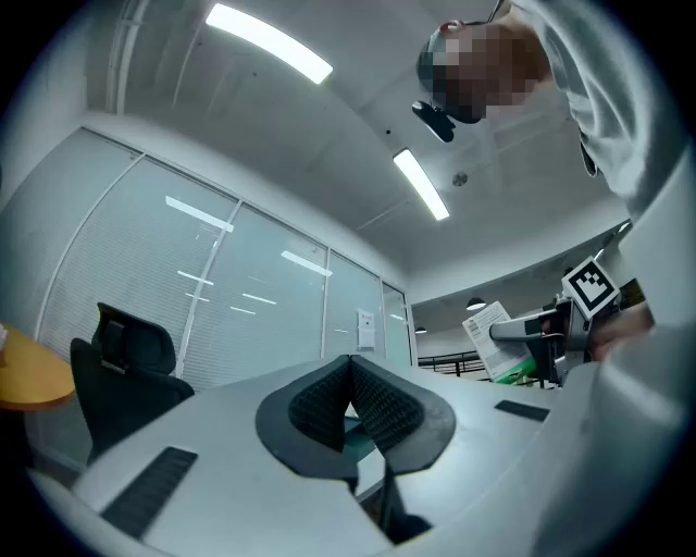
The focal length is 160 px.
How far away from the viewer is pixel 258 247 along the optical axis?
144.5 centimetres

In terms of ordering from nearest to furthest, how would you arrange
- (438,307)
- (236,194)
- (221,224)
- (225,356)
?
(225,356) < (221,224) < (236,194) < (438,307)

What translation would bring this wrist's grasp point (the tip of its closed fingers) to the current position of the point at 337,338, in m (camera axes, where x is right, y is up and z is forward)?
(-0.134, -0.650, 1.681)

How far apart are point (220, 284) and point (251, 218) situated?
75.6 centimetres

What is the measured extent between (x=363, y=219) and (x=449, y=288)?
7.609ft

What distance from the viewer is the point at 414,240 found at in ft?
13.393

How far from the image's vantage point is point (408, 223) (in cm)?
354.5

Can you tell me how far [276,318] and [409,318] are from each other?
2.876 meters

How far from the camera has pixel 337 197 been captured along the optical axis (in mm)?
2786

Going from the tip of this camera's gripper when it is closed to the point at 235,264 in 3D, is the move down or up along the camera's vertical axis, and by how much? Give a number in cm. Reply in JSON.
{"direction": "up", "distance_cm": 15.8}

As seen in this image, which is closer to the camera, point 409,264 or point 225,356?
point 225,356

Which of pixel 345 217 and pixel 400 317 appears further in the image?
pixel 400 317

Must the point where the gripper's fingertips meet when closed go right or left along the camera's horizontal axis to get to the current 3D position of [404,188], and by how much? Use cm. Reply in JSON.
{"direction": "right", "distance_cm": 102.8}

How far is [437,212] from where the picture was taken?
220.6 cm

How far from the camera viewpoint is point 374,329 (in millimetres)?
2353

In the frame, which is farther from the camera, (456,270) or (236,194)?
(456,270)

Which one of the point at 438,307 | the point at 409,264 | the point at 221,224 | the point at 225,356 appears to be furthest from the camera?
the point at 438,307

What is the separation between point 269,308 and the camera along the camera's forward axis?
4.422 ft

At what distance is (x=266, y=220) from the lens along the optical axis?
1605mm

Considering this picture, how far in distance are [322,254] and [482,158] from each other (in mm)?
3313

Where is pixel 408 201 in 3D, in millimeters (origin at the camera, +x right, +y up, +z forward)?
(1194, 1514, 3018)

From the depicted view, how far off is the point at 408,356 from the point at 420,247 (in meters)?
2.628

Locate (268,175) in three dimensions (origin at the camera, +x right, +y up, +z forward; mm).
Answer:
(-1019, 1283, 1757)

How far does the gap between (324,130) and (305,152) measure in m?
0.463

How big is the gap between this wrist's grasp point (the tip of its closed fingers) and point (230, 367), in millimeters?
1364

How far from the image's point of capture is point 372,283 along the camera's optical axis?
8.891 feet

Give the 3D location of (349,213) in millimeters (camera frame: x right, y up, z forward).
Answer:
(15, 1165, 2896)
